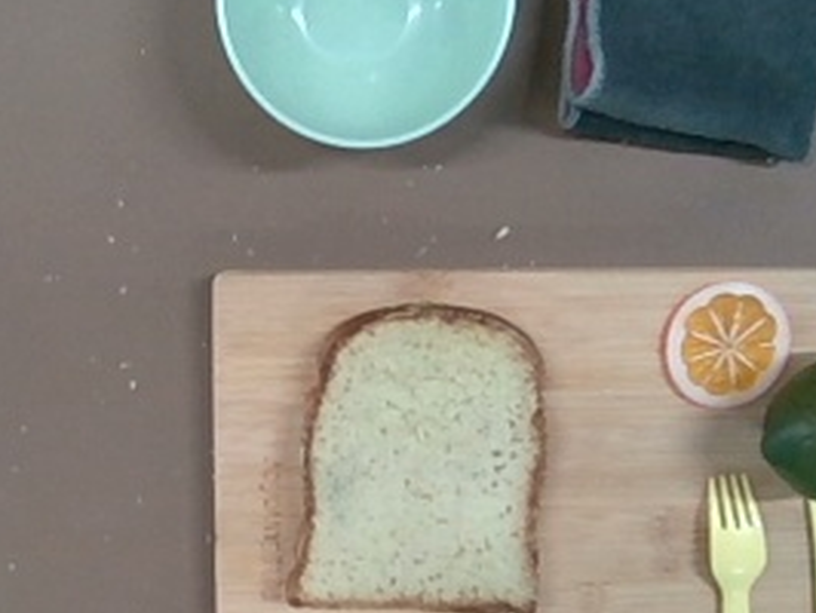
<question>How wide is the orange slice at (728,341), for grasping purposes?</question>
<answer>The width across the orange slice at (728,341) works out to 5.7 cm.</answer>
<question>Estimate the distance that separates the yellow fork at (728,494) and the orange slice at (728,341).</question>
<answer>Between the yellow fork at (728,494) and the orange slice at (728,341), the distance is 7.3 cm.</answer>
